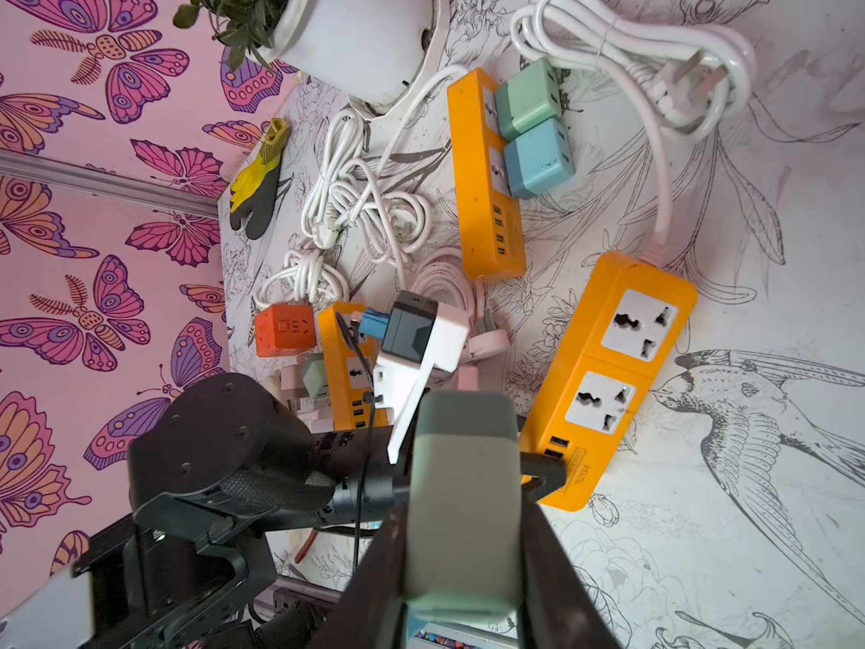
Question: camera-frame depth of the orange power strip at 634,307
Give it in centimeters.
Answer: 20.4cm

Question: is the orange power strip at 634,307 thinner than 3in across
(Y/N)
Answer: Y

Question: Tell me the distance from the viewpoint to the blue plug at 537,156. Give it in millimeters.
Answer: 277mm

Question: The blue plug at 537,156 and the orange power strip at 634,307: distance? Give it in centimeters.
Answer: 13.6cm

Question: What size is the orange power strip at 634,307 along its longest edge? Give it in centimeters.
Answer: 12.1cm

